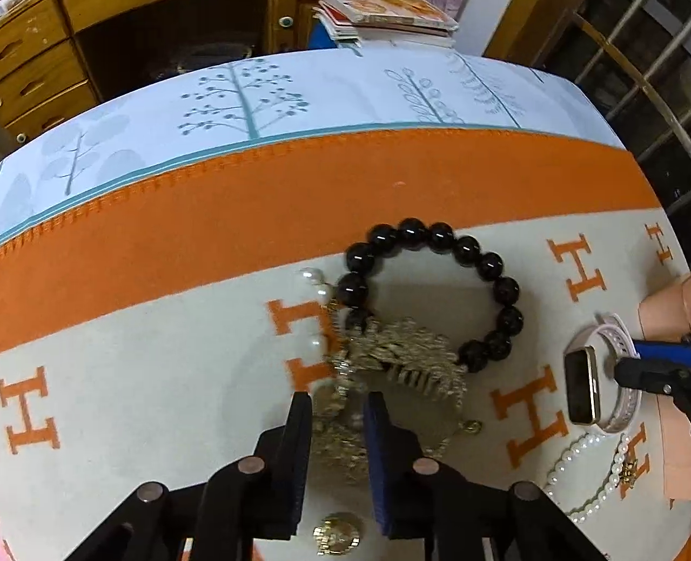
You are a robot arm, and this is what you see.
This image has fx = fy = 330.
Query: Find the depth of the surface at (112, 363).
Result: 0.123 metres
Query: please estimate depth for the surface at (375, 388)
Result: 0.138 metres
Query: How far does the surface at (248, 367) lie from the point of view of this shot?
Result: 0.134 metres
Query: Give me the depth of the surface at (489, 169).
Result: 0.199 metres
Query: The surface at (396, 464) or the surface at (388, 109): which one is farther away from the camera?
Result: The surface at (388, 109)
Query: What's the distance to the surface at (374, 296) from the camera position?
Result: 0.154 metres
